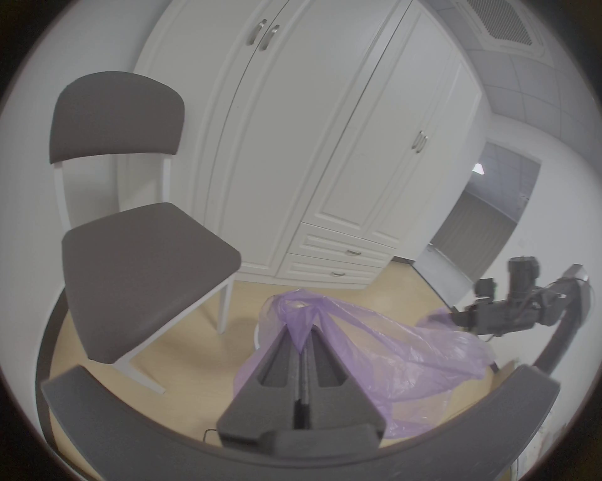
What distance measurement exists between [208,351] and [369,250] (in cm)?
99.5

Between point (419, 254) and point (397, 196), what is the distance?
2.096m

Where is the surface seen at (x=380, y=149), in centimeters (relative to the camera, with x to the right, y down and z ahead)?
(34.7, -39.7, 60.2)

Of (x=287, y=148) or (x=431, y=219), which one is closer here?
(x=287, y=148)

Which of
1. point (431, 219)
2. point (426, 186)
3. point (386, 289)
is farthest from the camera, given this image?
point (431, 219)

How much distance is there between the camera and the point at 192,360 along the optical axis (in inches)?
17.37

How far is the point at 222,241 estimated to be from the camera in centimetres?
41.4

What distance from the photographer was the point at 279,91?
0.405 metres

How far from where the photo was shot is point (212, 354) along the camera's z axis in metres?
0.496

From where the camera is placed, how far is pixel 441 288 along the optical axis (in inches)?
82.81

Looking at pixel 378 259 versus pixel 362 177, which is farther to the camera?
pixel 378 259

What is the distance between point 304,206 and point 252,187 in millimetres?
229

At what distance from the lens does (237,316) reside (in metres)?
0.683

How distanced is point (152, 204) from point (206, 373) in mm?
605

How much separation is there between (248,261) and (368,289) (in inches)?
40.54

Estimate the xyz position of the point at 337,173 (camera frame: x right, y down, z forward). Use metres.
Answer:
(0.153, -0.275, 0.630)

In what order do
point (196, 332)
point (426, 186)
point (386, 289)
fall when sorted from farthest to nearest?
point (386, 289)
point (426, 186)
point (196, 332)

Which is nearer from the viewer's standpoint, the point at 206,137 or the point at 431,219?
the point at 206,137

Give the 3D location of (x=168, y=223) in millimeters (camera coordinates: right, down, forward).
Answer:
(-361, -48, 368)

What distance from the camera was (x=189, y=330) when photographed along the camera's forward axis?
528 millimetres

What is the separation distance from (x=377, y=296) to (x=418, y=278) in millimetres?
1301

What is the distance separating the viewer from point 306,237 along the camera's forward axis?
782 mm

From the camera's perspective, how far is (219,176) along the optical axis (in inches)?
20.47
